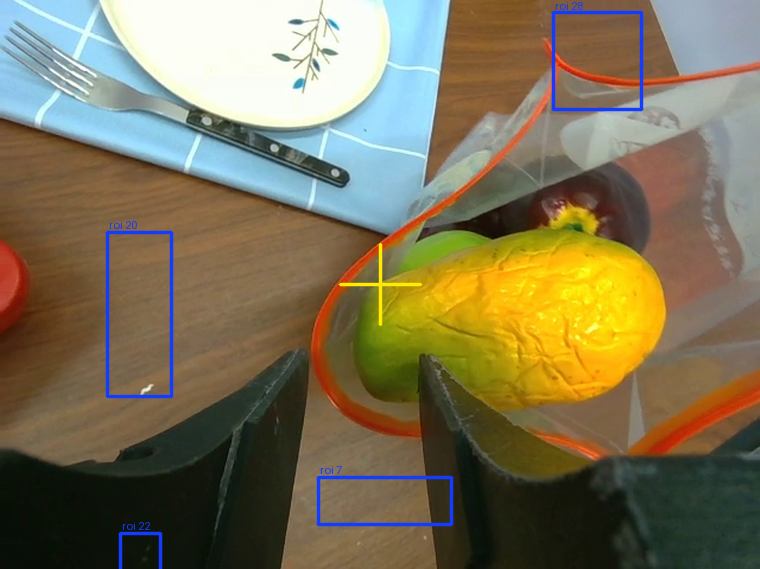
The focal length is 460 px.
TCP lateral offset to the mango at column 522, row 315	0.050 metres right
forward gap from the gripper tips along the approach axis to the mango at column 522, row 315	0.007 metres
